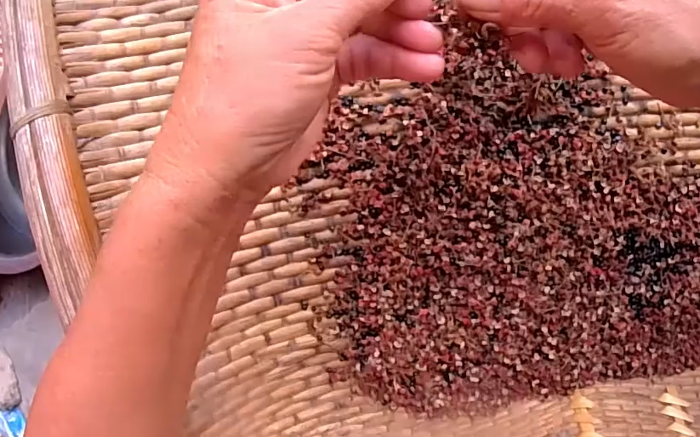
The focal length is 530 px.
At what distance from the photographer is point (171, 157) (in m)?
0.17

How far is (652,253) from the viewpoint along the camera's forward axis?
30.8cm

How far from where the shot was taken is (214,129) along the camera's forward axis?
0.16 meters

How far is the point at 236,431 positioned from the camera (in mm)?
325

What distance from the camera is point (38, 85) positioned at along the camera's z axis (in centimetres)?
25.1

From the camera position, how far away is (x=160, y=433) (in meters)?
0.21

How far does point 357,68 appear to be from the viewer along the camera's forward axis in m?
0.21

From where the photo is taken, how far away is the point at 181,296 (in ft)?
0.62

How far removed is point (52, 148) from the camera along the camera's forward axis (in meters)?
0.25
